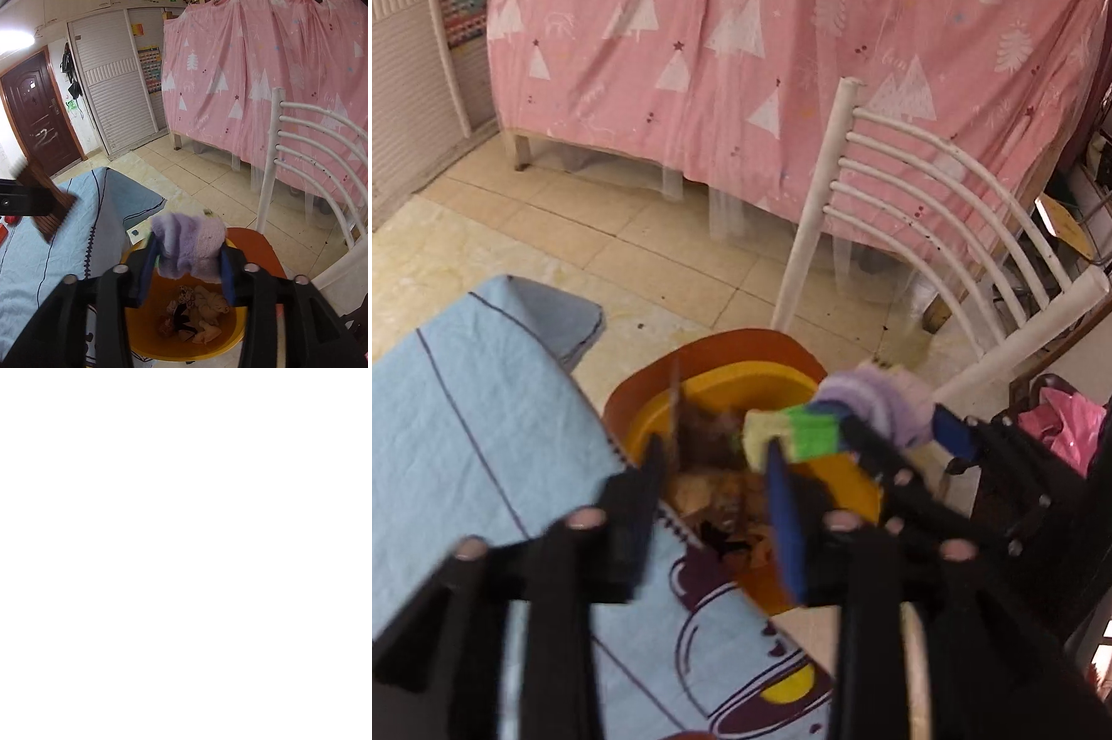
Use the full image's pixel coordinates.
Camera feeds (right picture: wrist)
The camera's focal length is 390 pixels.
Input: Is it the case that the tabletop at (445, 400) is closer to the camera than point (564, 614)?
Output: no
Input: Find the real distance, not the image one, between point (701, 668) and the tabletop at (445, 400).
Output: Estimated: 0.232 meters.
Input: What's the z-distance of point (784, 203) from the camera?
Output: 1.097 meters, roughly.
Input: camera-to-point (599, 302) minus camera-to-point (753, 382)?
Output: Point (599, 302) is 0.770 meters farther back.
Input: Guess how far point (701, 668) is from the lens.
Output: Roughly 0.159 meters.
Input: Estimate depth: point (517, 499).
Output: Around 0.188 meters.
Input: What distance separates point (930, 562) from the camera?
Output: About 0.070 meters.
